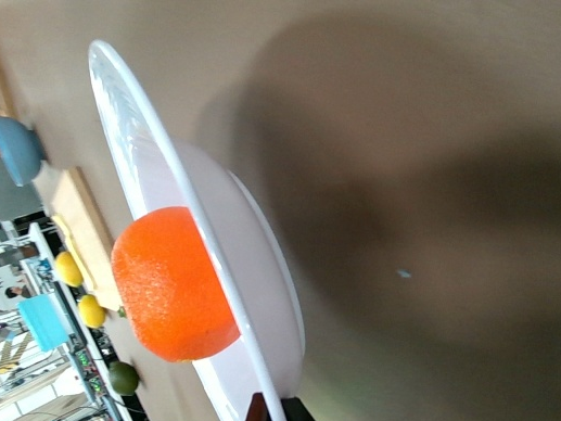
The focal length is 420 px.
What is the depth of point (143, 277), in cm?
17.5
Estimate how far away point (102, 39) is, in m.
0.355
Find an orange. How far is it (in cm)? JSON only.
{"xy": [174, 298], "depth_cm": 17.2}
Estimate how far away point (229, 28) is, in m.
0.214
